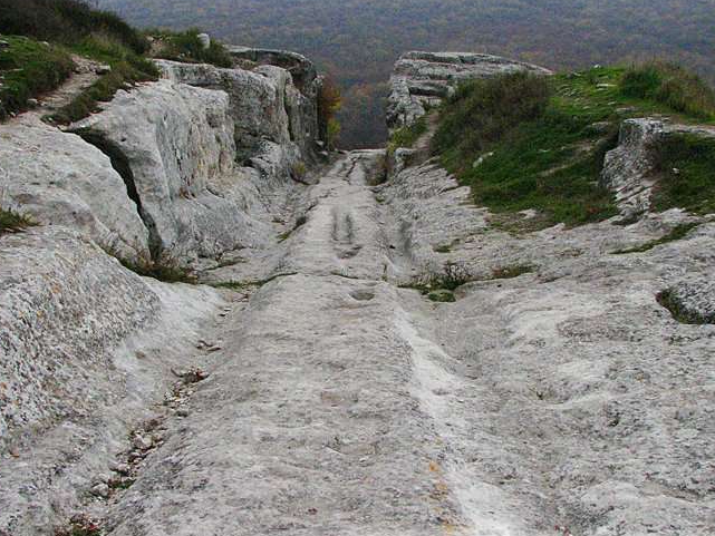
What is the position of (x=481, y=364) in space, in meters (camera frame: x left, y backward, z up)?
(-1.94, -9.65, -1.51)

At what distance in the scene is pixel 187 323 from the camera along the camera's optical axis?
11.3m

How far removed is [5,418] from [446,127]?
90.8ft

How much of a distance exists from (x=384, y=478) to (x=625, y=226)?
10388 mm

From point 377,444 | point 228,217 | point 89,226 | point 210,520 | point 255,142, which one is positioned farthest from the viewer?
point 255,142

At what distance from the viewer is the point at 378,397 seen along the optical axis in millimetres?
7879

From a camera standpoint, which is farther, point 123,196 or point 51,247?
point 123,196

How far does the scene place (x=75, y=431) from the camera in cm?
700

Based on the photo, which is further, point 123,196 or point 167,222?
point 167,222

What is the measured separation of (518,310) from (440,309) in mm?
1932

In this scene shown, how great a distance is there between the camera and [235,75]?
32.2 m

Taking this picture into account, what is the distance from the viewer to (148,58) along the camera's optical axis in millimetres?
26601

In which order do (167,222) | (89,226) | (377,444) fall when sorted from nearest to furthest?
(377,444)
(89,226)
(167,222)

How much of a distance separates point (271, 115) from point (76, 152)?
2223 cm

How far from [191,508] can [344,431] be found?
6.61ft

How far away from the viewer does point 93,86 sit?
17694 mm

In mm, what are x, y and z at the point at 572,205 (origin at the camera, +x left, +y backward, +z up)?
(-5874, -16723, 1709)

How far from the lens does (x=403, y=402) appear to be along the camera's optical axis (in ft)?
25.2

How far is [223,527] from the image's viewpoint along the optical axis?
5.47 meters

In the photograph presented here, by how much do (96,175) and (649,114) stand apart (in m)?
16.5

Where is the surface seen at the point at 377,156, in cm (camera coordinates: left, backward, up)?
(-164, -5016, 916)

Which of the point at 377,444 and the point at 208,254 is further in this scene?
the point at 208,254

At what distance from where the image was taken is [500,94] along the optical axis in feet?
95.1
